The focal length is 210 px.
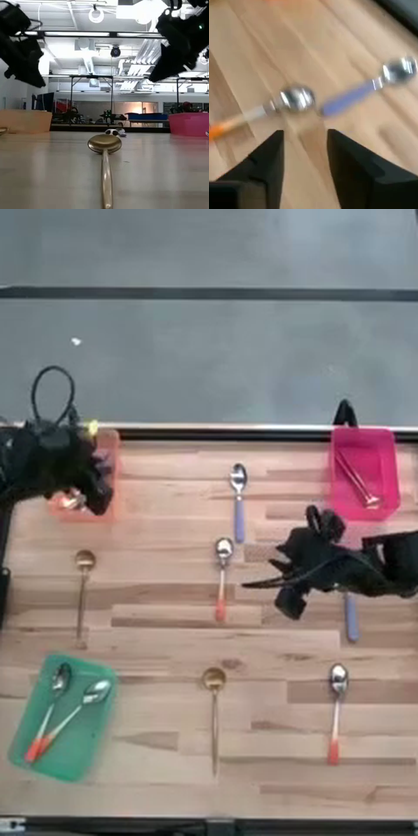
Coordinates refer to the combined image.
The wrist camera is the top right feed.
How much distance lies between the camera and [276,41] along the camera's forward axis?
1.060ft

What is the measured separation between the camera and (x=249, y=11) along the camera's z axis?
1.147 ft

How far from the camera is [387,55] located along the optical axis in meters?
0.346

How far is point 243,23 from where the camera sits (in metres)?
0.332

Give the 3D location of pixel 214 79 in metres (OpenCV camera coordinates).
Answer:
(-0.136, -0.035, 0.269)

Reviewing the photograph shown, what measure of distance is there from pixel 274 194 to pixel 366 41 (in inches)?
13.06

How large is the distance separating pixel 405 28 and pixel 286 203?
13.76 inches

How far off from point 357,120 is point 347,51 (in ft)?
0.399

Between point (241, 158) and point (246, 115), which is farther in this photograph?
point (246, 115)

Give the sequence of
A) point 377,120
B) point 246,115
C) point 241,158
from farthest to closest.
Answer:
point 377,120
point 246,115
point 241,158

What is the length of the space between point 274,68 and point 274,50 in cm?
3.5

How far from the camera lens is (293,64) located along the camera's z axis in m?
0.305

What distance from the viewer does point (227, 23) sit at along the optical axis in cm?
32.6

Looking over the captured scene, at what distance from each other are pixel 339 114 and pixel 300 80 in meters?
0.073

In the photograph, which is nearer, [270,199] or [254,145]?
[270,199]

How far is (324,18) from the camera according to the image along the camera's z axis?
1.216 feet

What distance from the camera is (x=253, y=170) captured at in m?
0.061

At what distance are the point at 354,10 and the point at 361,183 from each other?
1.268 ft

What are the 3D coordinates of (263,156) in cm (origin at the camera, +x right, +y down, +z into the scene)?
(-1.8, 1.8, 7.2)

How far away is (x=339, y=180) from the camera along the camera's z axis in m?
0.087

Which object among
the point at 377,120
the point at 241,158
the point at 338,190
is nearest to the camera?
the point at 338,190

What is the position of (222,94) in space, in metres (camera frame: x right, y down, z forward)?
(-0.120, -0.013, 0.260)

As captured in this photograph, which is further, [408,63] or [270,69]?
[408,63]
